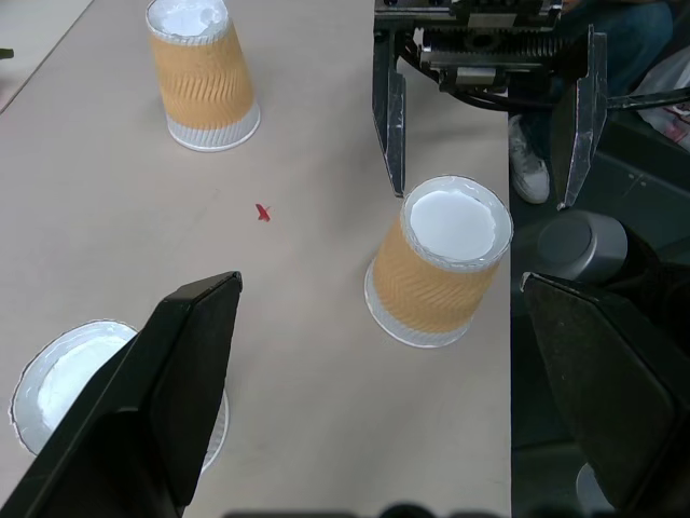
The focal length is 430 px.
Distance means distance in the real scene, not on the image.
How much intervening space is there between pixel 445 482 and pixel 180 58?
292 mm

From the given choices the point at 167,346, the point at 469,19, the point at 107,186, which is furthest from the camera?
the point at 107,186

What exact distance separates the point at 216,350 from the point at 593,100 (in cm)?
16.1

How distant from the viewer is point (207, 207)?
0.980ft

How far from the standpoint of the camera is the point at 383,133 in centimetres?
19.9

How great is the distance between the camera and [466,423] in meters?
0.237

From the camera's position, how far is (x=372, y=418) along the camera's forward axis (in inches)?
9.31

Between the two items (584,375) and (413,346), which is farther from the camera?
(413,346)

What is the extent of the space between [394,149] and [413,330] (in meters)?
0.108

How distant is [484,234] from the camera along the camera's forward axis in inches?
8.06

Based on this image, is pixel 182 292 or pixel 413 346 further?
pixel 413 346

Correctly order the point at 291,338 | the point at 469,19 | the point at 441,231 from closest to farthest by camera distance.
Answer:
1. the point at 469,19
2. the point at 441,231
3. the point at 291,338

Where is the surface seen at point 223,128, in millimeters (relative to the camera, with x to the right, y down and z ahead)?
(-89, -96, 312)

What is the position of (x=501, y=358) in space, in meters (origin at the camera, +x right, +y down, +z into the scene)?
(0.095, 0.060, 0.256)

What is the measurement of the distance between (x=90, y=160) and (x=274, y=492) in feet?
0.866

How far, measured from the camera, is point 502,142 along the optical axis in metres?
0.345

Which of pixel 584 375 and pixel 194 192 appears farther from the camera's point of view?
pixel 194 192

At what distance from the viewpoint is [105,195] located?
0.298 meters

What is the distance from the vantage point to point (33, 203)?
29.2 cm

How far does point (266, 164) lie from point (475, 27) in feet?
0.605

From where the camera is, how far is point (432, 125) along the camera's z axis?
13.76 inches

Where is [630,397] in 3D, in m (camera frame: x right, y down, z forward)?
(0.045, 0.022, 0.066)

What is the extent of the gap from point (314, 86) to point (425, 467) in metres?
0.303
